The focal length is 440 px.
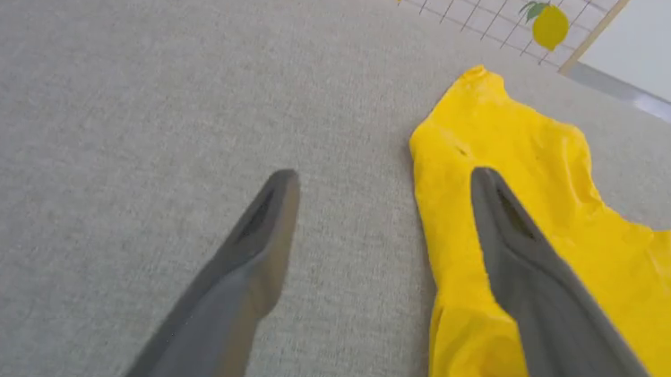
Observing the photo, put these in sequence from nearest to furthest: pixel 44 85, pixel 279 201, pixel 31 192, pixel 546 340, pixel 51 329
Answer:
pixel 546 340
pixel 279 201
pixel 51 329
pixel 31 192
pixel 44 85

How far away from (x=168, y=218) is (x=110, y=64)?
10.7cm

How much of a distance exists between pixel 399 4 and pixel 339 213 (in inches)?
29.93

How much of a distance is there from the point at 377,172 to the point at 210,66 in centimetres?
12.3

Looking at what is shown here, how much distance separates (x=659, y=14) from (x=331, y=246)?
1.152m

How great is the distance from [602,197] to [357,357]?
0.220 m

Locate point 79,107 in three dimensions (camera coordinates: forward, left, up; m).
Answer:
(0.232, 0.132, 0.042)

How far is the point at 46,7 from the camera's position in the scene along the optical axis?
266 mm

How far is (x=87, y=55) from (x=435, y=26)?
28.9cm

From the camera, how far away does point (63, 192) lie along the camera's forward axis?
0.205m

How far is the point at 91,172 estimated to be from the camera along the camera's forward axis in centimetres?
21.4

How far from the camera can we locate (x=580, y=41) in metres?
0.863

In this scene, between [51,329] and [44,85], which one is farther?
[44,85]

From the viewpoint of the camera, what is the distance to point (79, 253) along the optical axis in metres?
0.193

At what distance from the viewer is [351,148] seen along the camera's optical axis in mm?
263

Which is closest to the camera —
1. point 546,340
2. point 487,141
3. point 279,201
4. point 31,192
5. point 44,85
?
point 546,340

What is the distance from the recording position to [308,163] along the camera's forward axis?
24.9 centimetres

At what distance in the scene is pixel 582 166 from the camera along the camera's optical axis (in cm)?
29.4

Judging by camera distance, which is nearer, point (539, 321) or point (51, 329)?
point (539, 321)

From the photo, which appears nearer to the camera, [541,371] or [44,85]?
[541,371]

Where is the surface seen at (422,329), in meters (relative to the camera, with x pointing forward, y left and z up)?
(0.213, -0.042, -0.067)

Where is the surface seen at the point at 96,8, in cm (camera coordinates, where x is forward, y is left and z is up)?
(27.6, 15.1, 11.4)

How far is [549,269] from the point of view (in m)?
0.076
